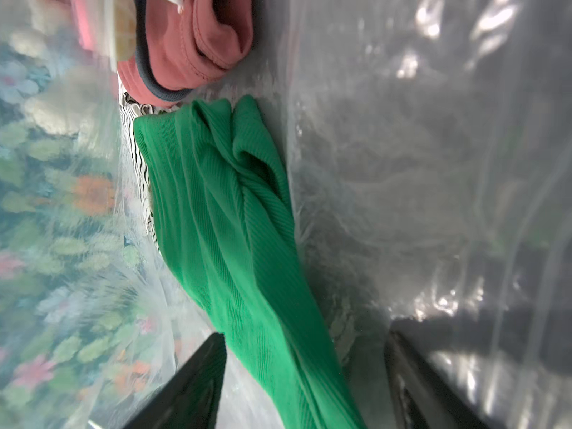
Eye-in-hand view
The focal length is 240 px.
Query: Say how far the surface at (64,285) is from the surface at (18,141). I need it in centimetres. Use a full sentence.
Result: The 3D distance between the surface at (64,285) and the surface at (18,141) comes to 34.1 cm.
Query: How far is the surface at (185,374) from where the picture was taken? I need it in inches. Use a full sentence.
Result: The surface at (185,374) is at a depth of 3.2 in.
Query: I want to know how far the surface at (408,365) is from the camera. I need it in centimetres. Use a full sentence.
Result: In camera coordinates, the surface at (408,365) has a depth of 7.7 cm.
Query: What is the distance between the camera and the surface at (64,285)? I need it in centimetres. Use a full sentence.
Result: The surface at (64,285) lies at roughly 65.6 cm from the camera.
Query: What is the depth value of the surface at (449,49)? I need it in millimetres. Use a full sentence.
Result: The surface at (449,49) is at a depth of 61 mm.
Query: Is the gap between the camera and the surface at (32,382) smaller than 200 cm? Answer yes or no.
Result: yes
